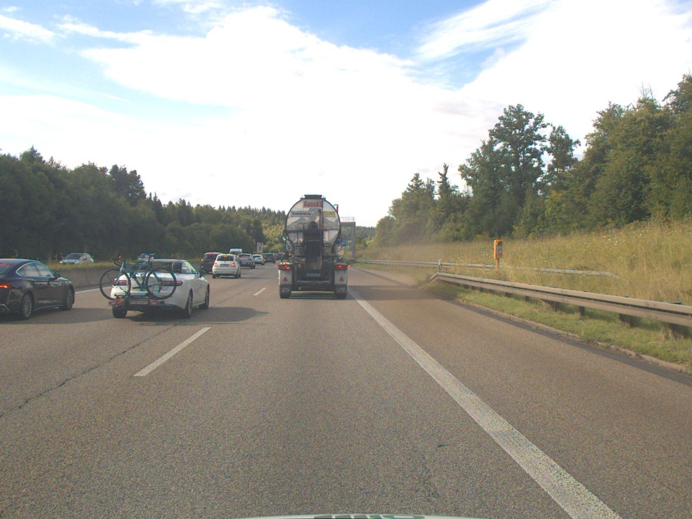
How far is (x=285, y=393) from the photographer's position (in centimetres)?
781

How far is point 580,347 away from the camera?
11.9m

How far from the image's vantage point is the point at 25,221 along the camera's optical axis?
76249 mm

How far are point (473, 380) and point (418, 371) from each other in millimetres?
918

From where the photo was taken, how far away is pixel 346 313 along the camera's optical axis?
18.6 m

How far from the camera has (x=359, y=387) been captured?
820cm

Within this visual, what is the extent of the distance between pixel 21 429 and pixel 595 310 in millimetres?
12356

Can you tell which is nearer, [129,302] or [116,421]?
[116,421]

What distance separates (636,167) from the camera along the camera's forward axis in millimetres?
80059

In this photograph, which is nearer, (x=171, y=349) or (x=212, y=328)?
(x=171, y=349)

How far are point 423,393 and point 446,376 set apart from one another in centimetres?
106

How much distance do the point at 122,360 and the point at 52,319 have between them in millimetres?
7041

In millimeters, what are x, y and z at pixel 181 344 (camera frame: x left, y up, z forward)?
(2847, -1390, 12014)

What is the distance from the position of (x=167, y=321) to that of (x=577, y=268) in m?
15.7

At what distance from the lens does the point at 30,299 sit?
650 inches

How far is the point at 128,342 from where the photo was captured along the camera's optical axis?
1218 cm

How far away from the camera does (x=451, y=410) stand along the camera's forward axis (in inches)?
272

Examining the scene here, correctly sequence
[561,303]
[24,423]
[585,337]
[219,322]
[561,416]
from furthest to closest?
1. [561,303]
2. [219,322]
3. [585,337]
4. [561,416]
5. [24,423]

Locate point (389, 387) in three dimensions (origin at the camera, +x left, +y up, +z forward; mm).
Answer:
(-516, -1433, 8241)

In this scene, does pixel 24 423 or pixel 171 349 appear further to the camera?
pixel 171 349

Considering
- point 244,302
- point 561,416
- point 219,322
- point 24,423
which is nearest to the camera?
point 24,423

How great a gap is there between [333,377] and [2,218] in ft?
236

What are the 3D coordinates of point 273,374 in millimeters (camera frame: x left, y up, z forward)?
(944, -1416, 9013)
